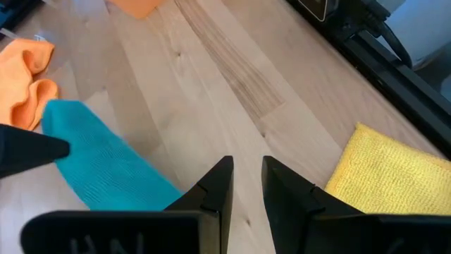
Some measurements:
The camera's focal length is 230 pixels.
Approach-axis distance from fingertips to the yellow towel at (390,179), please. Around 1.6in to go.
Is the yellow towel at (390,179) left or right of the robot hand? My answer: right.
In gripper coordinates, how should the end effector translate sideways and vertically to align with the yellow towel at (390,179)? The gripper should go 4.1in to the right and 1.3in down.
